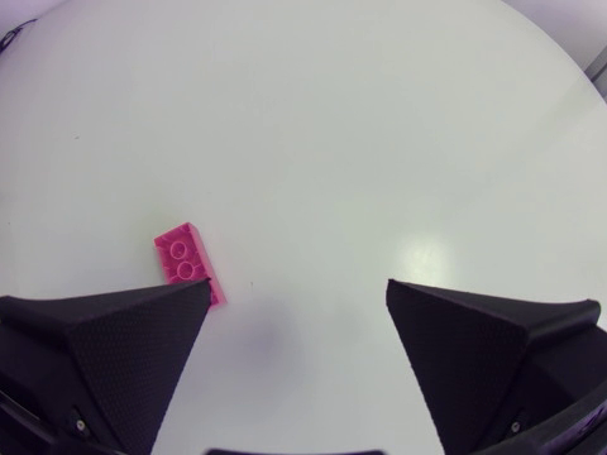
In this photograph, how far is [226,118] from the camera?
0.24 metres

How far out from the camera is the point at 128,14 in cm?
30.8

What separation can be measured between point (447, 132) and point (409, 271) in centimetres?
14.0

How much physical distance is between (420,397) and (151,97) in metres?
0.38

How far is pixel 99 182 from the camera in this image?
0.23m

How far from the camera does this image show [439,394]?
7.2cm

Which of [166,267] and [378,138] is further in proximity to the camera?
[378,138]

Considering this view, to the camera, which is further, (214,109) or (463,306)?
(214,109)

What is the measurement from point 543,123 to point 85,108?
0.57 meters

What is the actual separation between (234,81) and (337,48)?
0.12m

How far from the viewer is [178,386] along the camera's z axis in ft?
0.60

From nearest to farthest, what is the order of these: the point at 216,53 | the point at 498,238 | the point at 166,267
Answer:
1. the point at 166,267
2. the point at 498,238
3. the point at 216,53

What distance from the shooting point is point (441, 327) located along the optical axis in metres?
0.07

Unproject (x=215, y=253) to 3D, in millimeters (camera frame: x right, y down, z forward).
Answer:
(-67, 20, 211)

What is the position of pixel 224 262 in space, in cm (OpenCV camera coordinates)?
(-5.9, 2.6, 21.0)

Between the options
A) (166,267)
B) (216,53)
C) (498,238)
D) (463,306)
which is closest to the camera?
(463,306)

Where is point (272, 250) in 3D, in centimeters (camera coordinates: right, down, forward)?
(-2.3, 1.7, 21.2)

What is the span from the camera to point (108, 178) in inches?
9.02

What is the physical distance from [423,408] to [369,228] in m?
0.15

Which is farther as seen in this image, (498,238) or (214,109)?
(214,109)

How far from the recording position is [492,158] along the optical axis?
23.4 cm

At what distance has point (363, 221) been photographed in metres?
0.22

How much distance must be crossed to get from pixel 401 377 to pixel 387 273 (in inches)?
3.22
